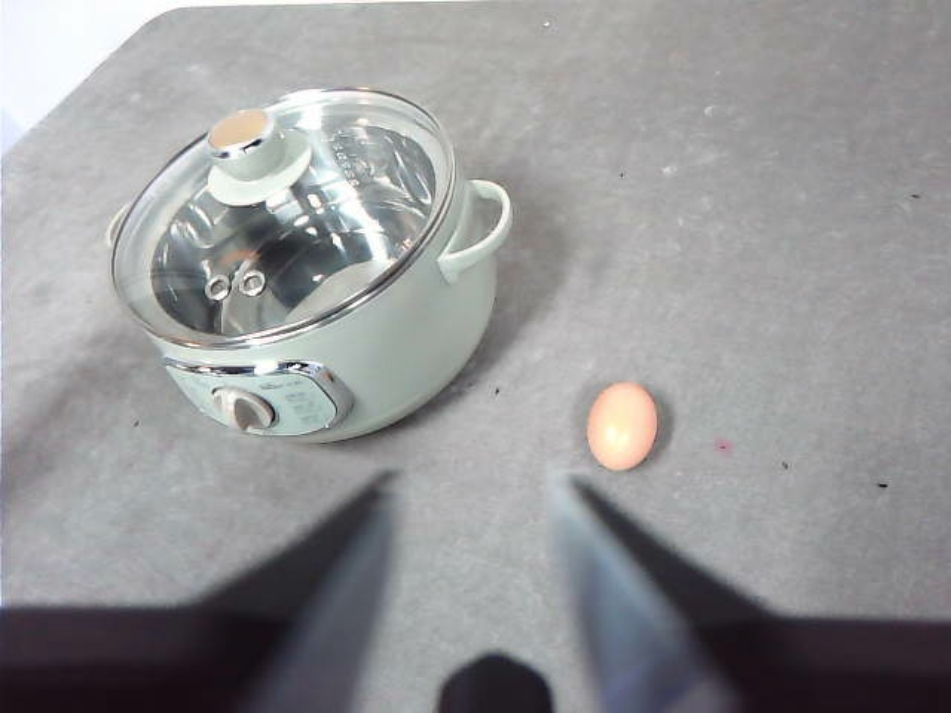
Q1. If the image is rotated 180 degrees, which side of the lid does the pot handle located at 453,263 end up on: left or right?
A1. Left.

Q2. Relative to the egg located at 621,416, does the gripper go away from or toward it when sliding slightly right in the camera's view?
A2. Toward.

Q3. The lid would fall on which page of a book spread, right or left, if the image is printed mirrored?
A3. Right.

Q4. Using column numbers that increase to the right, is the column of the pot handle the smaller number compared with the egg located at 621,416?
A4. Yes.

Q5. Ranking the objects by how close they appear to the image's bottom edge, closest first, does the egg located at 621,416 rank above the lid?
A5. Yes.

